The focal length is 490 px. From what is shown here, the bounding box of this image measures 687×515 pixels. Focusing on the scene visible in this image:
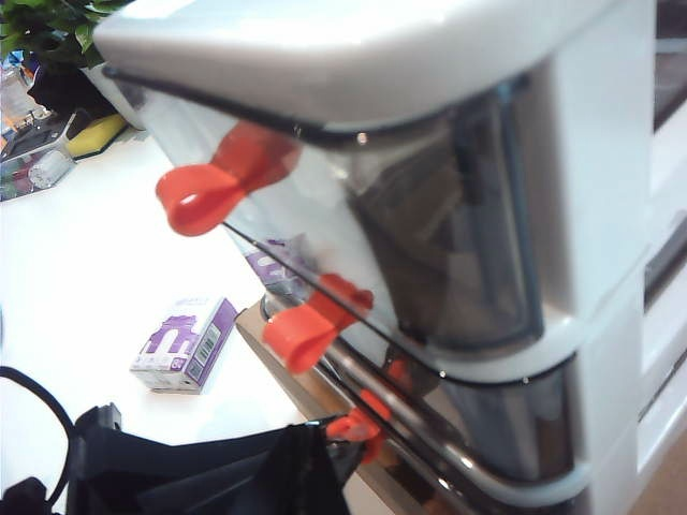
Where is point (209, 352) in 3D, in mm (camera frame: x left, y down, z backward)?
(108, 75, -378)

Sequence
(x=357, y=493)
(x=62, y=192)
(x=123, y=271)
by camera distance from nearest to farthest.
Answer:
(x=357, y=493)
(x=123, y=271)
(x=62, y=192)

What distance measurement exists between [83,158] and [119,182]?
0.221m

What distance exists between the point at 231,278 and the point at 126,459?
317mm

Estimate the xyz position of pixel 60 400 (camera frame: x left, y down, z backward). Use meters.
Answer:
(0.245, 0.123, -0.415)

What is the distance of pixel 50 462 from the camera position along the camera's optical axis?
36.4 centimetres

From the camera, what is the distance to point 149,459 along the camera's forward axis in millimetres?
154

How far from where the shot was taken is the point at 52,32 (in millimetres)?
764

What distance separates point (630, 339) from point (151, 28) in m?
0.110

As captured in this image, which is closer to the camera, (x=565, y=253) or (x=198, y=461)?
(x=565, y=253)

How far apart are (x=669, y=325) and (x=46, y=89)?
1131 mm

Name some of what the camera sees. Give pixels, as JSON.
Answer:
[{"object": "drawer", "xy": [472, 225]}]

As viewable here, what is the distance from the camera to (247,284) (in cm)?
44.7

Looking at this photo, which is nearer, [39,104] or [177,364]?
[177,364]

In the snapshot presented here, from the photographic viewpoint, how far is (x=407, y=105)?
0.166 ft

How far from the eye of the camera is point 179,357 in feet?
1.175

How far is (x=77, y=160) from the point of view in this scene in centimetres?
90.9

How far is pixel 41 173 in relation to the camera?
83.4 centimetres
